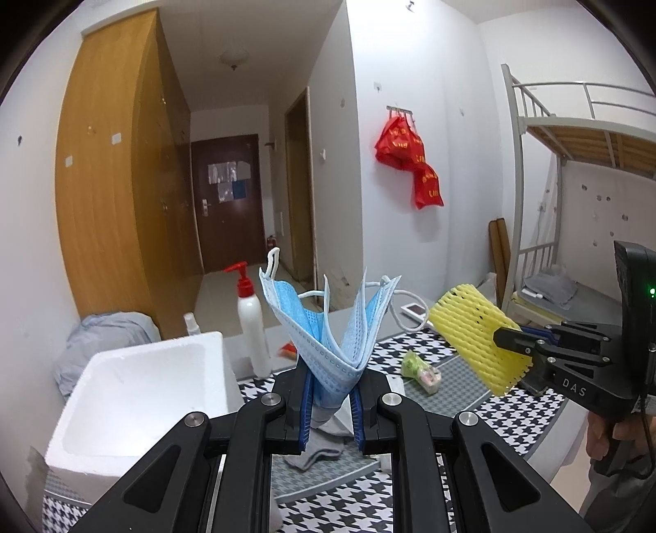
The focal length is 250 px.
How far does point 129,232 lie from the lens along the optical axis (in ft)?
3.330

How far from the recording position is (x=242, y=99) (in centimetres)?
274.9

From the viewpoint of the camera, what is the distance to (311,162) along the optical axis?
1.962 meters

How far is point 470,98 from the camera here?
1447mm

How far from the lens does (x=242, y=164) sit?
3324 mm

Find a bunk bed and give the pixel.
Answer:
(593, 142)

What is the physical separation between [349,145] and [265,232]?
105.08 inches

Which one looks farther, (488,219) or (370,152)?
(488,219)

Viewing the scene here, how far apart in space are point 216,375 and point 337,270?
1.731 m

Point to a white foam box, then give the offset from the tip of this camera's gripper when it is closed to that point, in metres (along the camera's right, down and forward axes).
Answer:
(135,394), offset (-0.232, 0.096, 0.084)

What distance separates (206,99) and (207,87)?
1.302 feet

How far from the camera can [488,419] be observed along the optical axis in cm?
27.8

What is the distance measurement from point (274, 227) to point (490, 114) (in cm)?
330.0

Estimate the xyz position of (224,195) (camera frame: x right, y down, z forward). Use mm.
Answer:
(-1578, -1332, 3363)

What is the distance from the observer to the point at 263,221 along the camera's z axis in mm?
3735

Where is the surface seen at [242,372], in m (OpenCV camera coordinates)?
(-0.161, 0.161, 0.430)

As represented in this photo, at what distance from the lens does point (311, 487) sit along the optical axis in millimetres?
221

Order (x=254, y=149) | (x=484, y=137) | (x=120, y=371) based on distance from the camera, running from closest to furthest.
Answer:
1. (x=120, y=371)
2. (x=484, y=137)
3. (x=254, y=149)

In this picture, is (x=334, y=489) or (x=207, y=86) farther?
(x=207, y=86)
